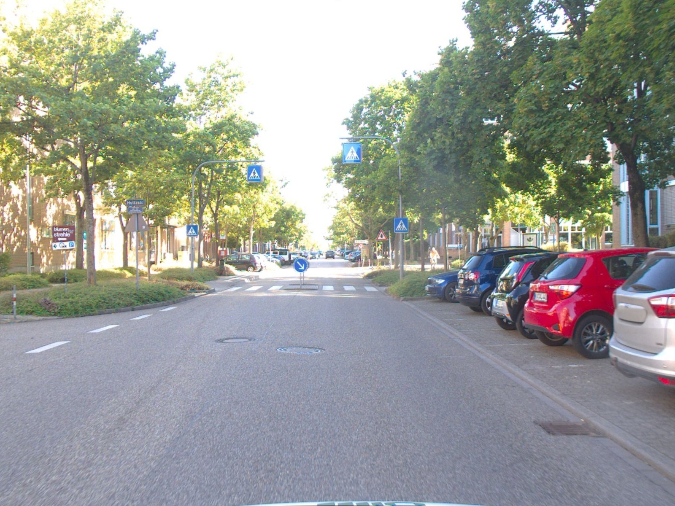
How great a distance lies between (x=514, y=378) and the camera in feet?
27.8

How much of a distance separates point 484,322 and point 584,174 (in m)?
12.0

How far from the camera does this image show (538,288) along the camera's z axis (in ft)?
34.7

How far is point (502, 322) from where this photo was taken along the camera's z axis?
13.5 m

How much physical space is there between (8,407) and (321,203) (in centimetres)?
6664

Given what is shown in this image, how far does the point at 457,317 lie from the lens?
1618 cm

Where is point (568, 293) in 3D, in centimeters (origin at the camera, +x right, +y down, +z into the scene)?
(337, 57, 996)

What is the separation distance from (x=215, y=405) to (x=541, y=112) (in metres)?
12.7

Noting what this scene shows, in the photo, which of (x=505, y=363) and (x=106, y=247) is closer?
(x=505, y=363)

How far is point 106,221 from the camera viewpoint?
53.5 meters

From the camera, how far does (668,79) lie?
10.6 meters

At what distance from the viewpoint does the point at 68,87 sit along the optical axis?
21.6m

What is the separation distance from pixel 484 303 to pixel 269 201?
47798 mm

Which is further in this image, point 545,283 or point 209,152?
point 209,152

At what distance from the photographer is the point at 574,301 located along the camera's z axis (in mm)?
9756

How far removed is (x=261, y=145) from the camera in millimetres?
46251

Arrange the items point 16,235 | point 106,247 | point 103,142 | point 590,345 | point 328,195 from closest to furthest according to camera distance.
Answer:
point 590,345 < point 103,142 < point 16,235 < point 106,247 < point 328,195

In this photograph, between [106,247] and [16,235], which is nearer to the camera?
[16,235]

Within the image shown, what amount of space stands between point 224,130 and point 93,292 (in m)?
19.2

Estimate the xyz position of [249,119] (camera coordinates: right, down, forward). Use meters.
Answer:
(-5.46, -7.91, 42.24)

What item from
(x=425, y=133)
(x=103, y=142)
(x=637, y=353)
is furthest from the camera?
(x=103, y=142)

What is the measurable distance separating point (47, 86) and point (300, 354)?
1745 cm

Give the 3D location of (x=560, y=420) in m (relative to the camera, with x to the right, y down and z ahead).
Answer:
(2.11, 1.51, 6.46)
